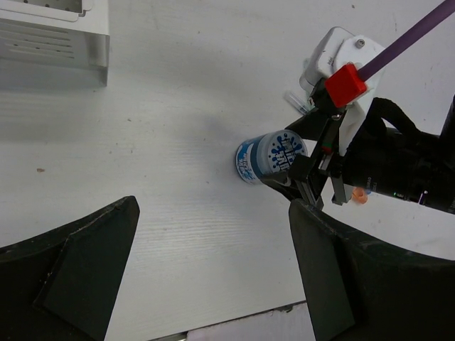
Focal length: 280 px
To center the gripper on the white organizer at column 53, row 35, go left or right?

left

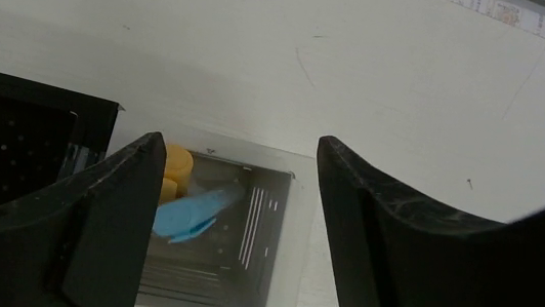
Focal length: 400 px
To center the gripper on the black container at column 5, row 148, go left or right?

left

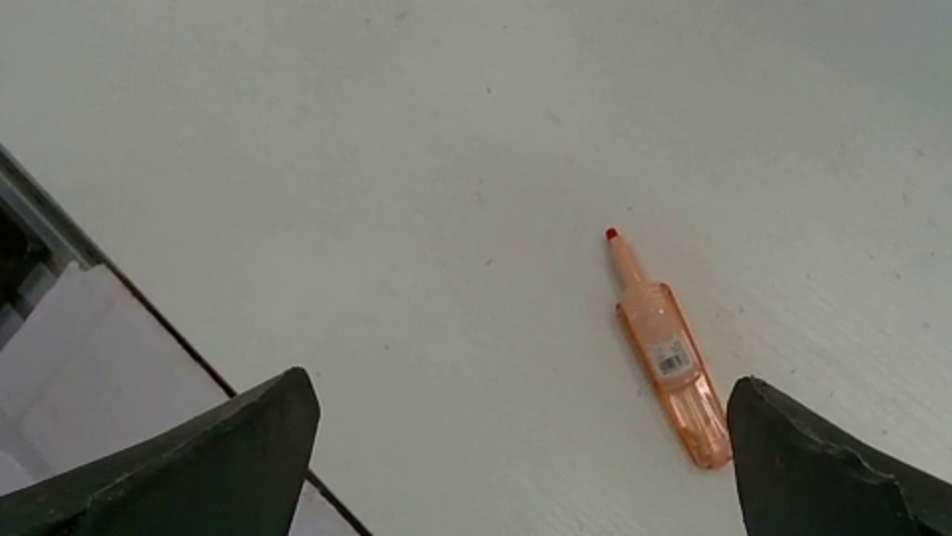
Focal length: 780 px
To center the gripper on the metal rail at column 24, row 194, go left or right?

left

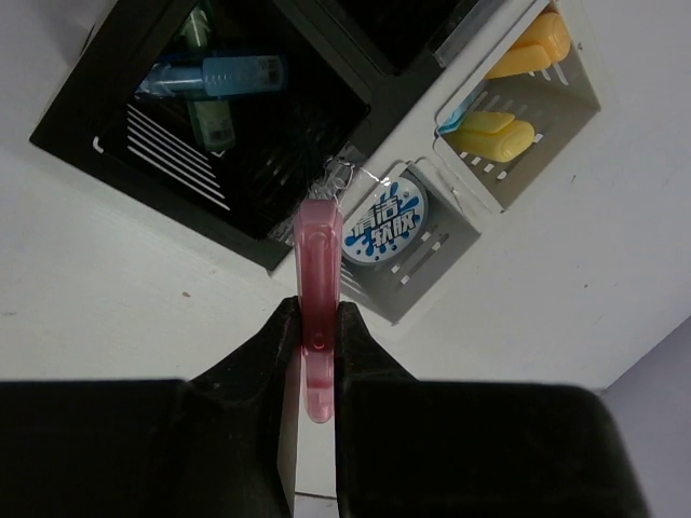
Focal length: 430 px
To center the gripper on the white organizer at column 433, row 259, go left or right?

right

